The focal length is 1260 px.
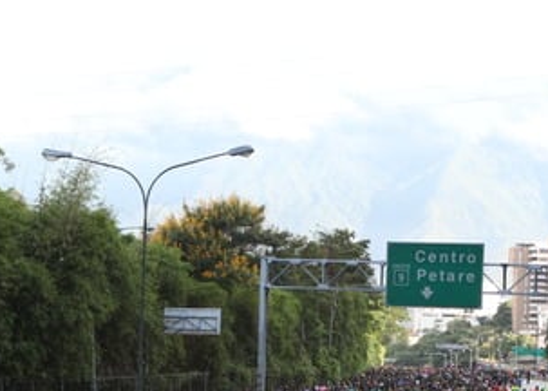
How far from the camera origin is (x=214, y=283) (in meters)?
73.1

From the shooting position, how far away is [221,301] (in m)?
70.3

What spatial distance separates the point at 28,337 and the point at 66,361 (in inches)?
101

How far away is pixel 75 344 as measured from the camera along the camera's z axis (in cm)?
4995

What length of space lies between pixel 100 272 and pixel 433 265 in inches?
625

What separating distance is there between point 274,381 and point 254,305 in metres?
7.65

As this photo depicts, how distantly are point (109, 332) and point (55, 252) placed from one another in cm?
720

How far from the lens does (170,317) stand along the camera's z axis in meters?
50.1

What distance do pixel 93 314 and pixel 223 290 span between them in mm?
22249

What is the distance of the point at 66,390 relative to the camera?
51.3 m

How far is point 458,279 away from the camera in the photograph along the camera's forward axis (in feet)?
133

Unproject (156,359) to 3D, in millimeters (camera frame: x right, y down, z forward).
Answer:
(-5572, 7756, 59418)

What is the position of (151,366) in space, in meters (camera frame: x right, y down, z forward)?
(-5.87, 8.16, 59.84)

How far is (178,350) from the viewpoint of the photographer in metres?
63.6

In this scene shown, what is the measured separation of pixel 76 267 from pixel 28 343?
12.2 feet

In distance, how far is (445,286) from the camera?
40486 millimetres

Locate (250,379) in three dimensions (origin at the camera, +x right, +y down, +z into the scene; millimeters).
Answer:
(-1356, 10573, 72135)

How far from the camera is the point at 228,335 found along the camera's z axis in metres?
69.7
